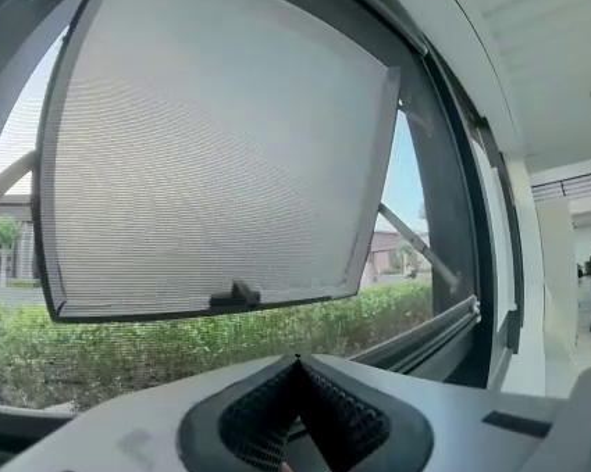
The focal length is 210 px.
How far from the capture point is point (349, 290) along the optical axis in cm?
64.3

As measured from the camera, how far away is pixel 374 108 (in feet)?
1.904

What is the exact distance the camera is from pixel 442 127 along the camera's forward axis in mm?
445

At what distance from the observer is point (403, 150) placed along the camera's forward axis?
1.856ft

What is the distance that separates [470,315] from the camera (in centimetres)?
33.2

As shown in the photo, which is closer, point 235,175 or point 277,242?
point 235,175

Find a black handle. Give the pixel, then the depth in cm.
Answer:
[239, 296], 46.5 cm

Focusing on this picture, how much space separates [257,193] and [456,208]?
0.457m

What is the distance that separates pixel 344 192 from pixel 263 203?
0.245 metres

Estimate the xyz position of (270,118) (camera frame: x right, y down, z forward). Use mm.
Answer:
(-54, -260, 434)

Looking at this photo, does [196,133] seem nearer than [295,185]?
Yes

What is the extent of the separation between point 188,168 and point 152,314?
0.983ft

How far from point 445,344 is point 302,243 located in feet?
1.272

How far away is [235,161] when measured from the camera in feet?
1.367

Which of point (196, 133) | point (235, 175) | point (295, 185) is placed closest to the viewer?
point (196, 133)

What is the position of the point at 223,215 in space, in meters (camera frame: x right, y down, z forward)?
(-0.150, -0.043, 0.425)

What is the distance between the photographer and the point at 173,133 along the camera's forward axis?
34.2 centimetres

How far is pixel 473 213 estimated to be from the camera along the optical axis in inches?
15.76

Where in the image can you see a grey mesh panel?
(213, 135)
